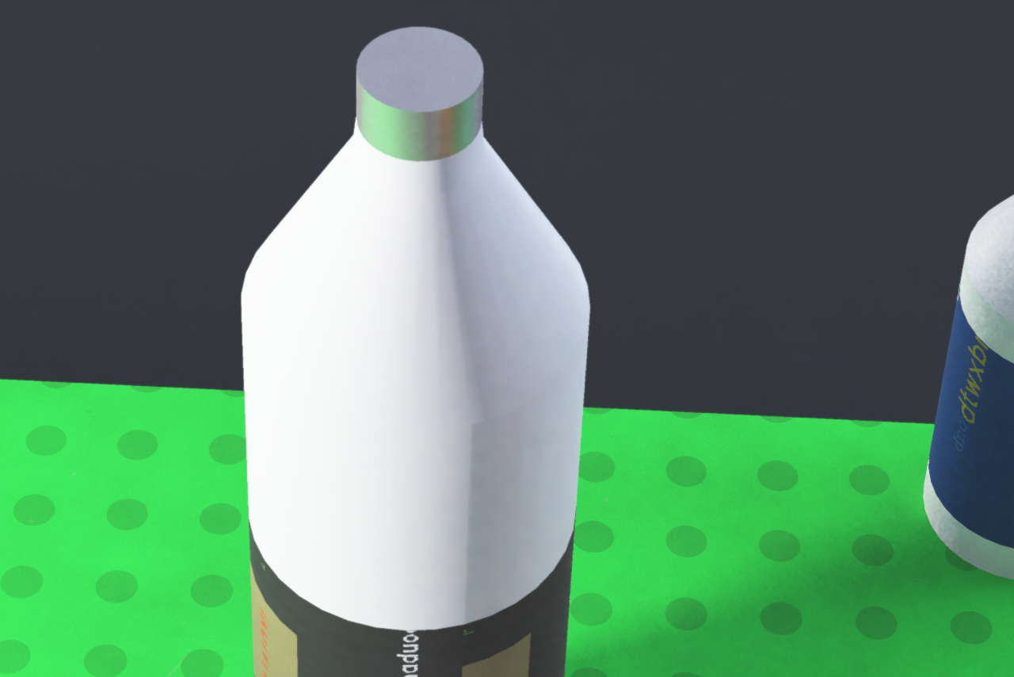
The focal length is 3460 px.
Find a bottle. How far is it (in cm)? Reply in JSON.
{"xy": [413, 396], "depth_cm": 84.1}
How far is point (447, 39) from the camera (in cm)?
82.4
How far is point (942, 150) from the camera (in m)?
2.297
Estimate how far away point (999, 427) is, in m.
1.076
